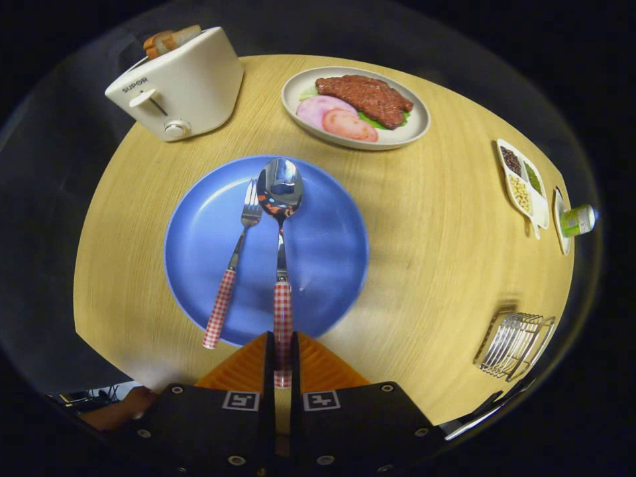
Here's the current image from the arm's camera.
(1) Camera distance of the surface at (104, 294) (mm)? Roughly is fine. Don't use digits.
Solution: two hundred eleven millimetres
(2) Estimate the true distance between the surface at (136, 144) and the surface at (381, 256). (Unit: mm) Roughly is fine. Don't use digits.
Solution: four hundred fifty-eight millimetres
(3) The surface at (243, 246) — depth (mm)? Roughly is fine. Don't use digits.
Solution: two hundred eighteen millimetres
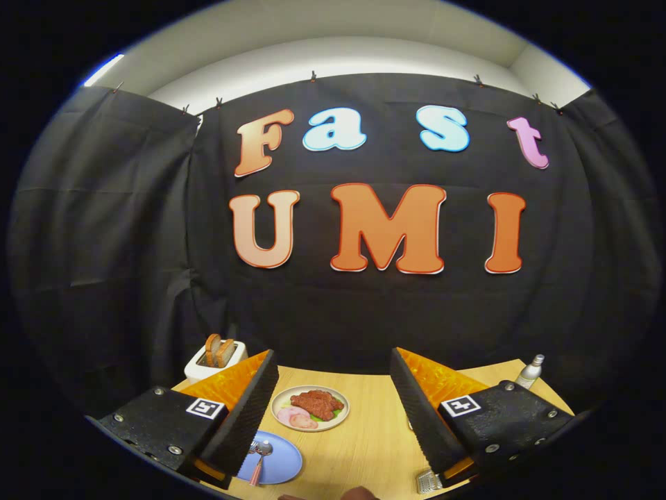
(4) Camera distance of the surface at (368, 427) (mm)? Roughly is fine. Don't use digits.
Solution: three hundred fifty-nine millimetres
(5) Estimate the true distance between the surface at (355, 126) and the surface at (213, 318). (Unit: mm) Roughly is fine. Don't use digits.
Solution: one thousand one hundred eighteen millimetres
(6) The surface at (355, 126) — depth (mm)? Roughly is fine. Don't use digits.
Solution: six hundred eighty-five millimetres
